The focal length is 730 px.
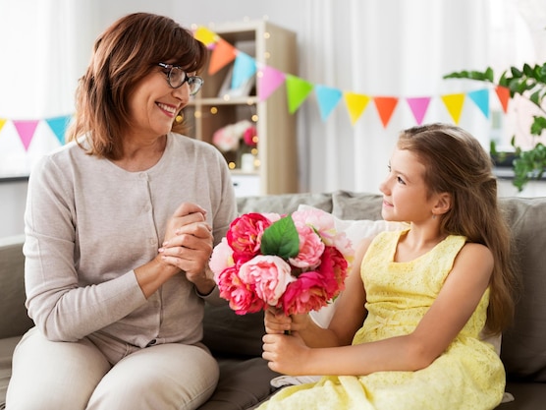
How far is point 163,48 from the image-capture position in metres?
1.74

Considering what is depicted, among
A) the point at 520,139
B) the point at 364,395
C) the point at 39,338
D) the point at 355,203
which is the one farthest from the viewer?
the point at 520,139

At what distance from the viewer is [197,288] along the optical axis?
1.82 metres

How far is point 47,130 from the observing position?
12.8 feet

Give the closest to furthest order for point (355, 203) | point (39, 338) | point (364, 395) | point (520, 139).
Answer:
point (364, 395)
point (39, 338)
point (355, 203)
point (520, 139)

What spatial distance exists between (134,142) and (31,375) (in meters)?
0.61

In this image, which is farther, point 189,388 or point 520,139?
point 520,139

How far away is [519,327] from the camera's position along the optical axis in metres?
1.81

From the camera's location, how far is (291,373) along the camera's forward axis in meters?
1.54

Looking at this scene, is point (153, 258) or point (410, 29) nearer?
point (153, 258)

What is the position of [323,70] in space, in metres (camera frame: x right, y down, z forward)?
(0.29, -0.77, 4.18)

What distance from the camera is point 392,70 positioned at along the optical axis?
13.0ft

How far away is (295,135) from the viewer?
4.32m

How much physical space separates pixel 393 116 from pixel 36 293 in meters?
2.65

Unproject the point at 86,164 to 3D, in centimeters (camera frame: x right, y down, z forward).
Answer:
(-45, -10, 177)

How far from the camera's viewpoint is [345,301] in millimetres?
1830

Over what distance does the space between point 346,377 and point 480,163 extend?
577 mm

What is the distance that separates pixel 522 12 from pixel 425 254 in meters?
2.44

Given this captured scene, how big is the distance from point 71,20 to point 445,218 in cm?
291

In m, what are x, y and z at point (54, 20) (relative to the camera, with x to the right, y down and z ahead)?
(-1.17, -0.99, 3.88)

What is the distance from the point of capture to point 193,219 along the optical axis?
5.53ft

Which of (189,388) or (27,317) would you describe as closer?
(189,388)

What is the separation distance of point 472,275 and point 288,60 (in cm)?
282
